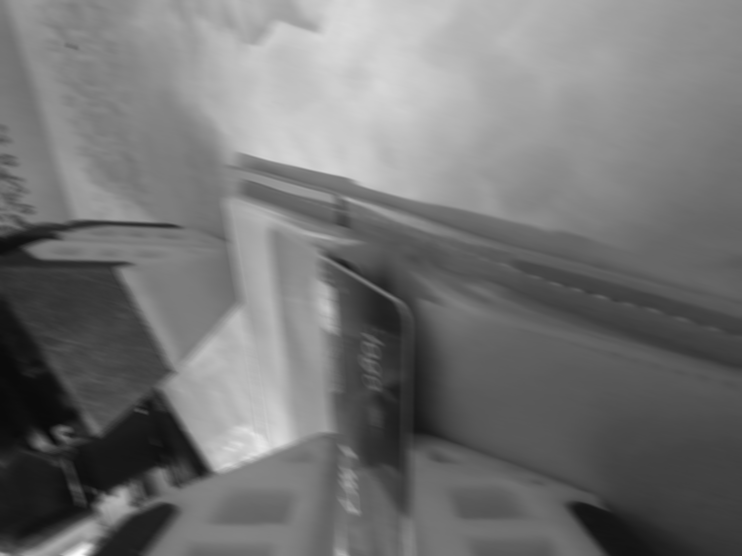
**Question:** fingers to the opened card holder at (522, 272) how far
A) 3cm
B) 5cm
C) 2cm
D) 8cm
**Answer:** B

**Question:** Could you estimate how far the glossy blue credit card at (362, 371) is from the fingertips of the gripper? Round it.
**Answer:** 2cm

